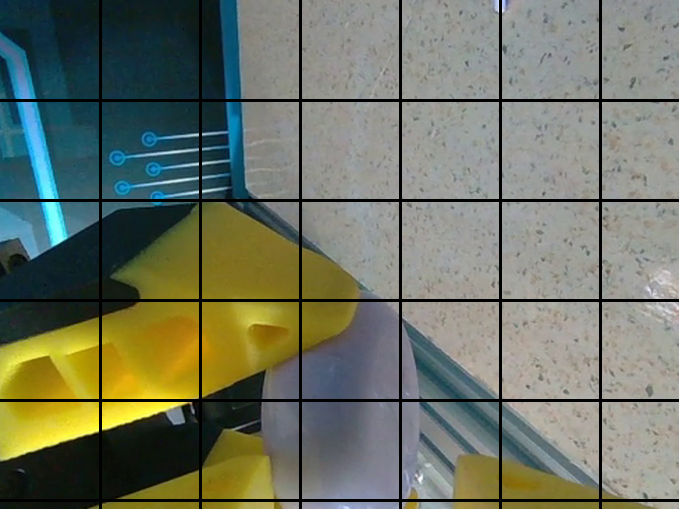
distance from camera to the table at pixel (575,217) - 25.4 centimeters.
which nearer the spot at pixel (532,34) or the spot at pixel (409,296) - The spot at pixel (532,34).
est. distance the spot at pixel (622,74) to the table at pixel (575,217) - 6.5 centimeters.
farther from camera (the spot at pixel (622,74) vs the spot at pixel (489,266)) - The spot at pixel (489,266).
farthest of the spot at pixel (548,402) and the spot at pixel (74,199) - The spot at pixel (74,199).
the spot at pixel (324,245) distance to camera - 49.7 centimeters.
